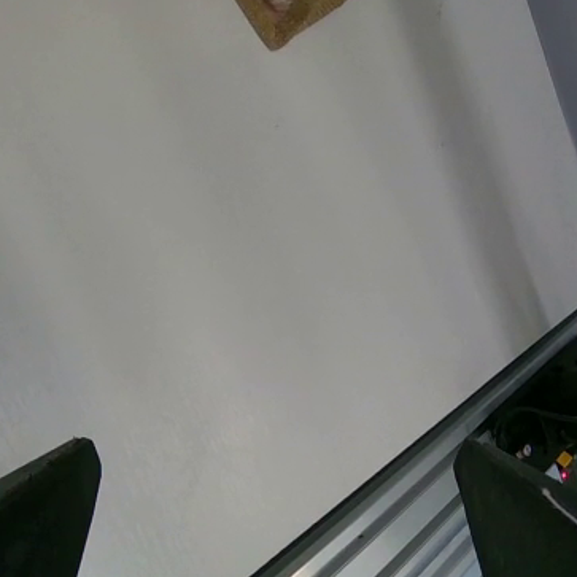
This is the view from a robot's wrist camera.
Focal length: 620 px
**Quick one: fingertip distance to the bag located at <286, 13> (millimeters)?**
332

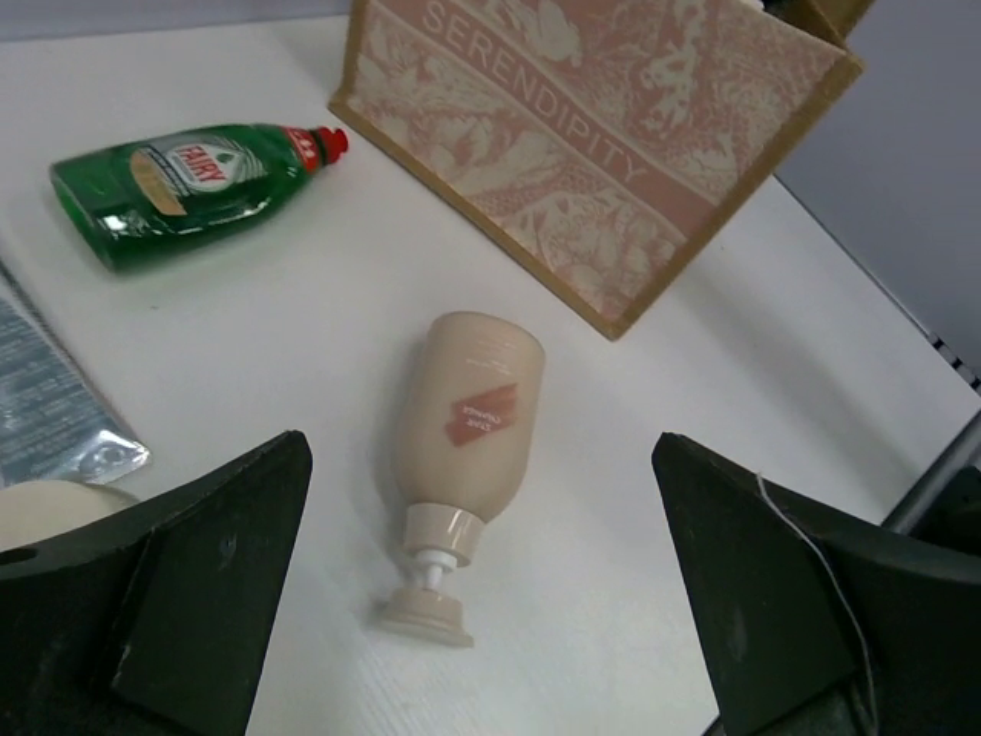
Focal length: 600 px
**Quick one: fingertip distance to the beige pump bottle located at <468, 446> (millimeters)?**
210

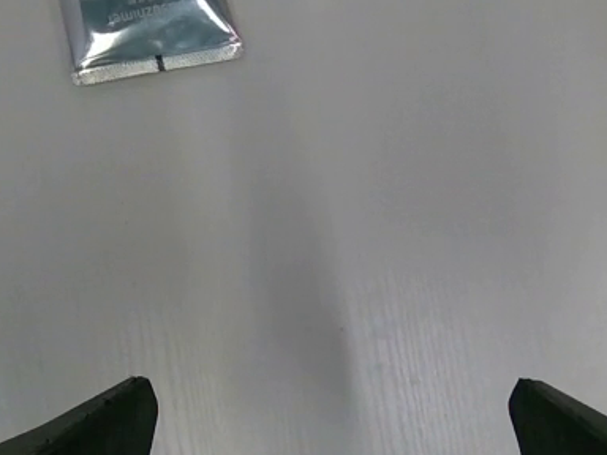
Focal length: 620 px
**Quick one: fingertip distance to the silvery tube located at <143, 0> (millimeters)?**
214

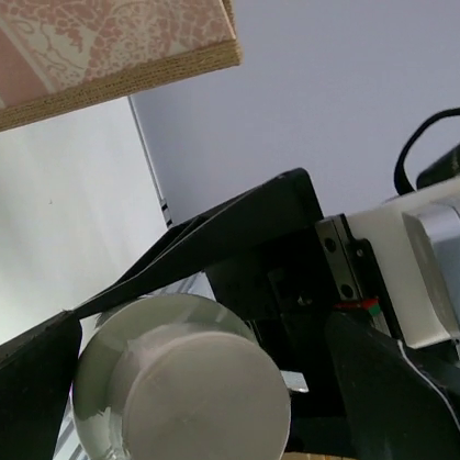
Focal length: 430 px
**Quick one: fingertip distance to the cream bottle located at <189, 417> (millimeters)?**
40

